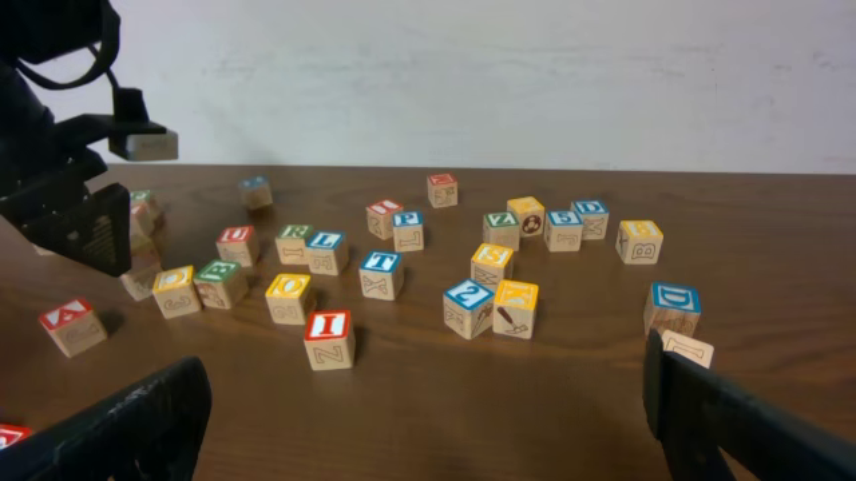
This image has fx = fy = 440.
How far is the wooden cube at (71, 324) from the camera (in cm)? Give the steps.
Physical size ~ 3.9 cm
Edge pixels: (62, 306), (85, 349)
Size in the image = sqrt((85 - 62)**2 + (349 - 306)**2) = 49 px
Depth = focal length * physical size / size in the image = 440 * 3.9 / 49 = 35.0 cm
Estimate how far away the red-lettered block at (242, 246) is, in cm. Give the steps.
Physical size ~ 3.8 cm
Edge pixels: (217, 246), (258, 246)
Size in the image = 258 - 217 = 41 px
Depth = focal length * physical size / size in the image = 440 * 3.8 / 41 = 40.8 cm
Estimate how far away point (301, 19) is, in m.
0.554
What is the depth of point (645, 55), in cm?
50.7
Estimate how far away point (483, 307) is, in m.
0.321
